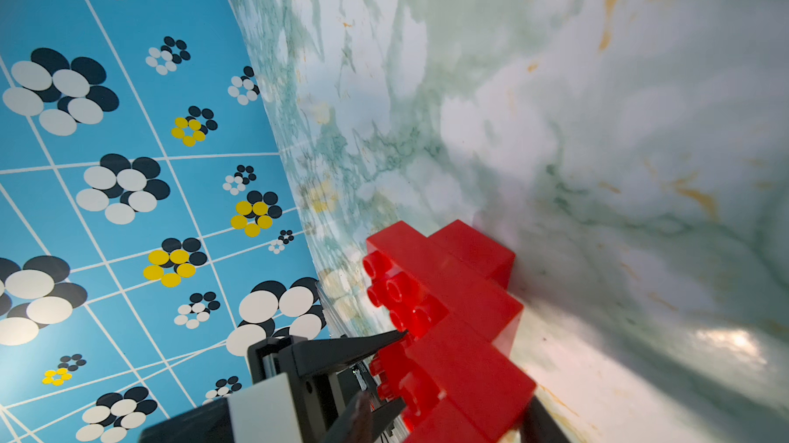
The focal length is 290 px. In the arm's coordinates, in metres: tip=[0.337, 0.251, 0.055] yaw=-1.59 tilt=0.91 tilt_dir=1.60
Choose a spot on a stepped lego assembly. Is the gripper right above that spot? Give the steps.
Stepped lego assembly: at (464, 302)
Going straight down, the gripper lands at: (530, 338)
Gap right in the picture ≈ -0.009 m
Gap up in the picture ≈ 0.026 m
Picture right, in the arm's axes = (cos(yaw), sin(yaw)) = (cos(-1.59), sin(-1.59)) = (-0.019, -1.000)
Picture up, in the arm's axes = (-sin(yaw), cos(yaw)) = (1.000, -0.019)
Move = gap right · picture right + gap up · picture up = -0.009 · (-0.019, -1.000) + 0.026 · (1.000, -0.019) = (0.026, 0.009) m
New position = tip + move = (0.337, 0.251) + (0.026, 0.009) = (0.363, 0.260) m
Length of the move = √(0.026² + 0.009²) = 0.028 m
Lined up (within 0.02 m)? 0.028 ≥ 0.02, so no
